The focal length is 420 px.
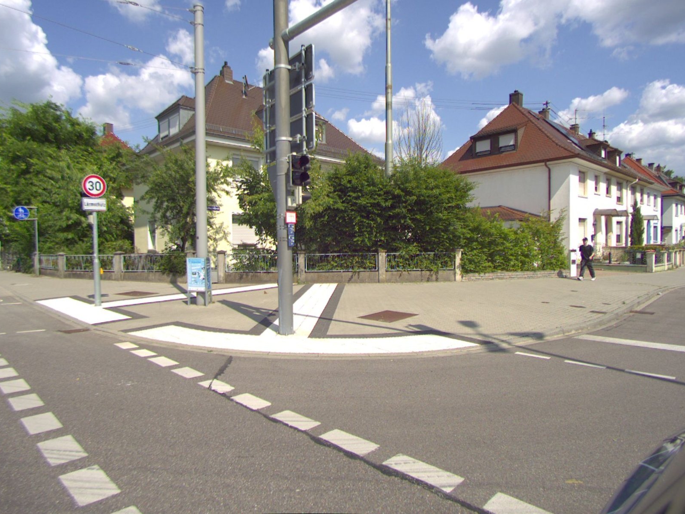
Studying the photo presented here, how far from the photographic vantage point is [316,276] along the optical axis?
16.4m

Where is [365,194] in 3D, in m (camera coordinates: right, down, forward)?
(0.85, -2.28, 16.12)

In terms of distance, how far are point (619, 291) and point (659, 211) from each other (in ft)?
114

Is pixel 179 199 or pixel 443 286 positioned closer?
pixel 443 286

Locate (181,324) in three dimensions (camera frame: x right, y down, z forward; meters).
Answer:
(-3.26, 1.31, 8.40)

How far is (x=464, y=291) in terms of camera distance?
13.8 metres

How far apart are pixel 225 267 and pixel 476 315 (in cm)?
1016

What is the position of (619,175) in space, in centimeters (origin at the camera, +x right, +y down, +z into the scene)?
(1988, -567, 3212)

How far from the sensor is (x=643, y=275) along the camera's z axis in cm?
2035

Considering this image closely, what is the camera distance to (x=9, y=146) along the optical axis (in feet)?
73.3

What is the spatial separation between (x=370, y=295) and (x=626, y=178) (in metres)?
30.0

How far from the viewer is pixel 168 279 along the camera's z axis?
16.6 metres

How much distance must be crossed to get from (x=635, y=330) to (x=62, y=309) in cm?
1298

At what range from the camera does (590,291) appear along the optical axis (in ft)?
45.9

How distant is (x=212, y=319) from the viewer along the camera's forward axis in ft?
29.2

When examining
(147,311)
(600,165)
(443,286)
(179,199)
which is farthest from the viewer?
(600,165)

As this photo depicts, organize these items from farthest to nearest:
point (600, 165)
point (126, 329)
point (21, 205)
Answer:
point (600, 165) > point (21, 205) > point (126, 329)

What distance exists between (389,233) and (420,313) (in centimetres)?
745

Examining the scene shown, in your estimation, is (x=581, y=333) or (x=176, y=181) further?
(x=176, y=181)

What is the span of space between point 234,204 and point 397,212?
323 inches

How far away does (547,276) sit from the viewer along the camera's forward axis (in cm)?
1828

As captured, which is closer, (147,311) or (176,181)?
(147,311)

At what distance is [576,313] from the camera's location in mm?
10010
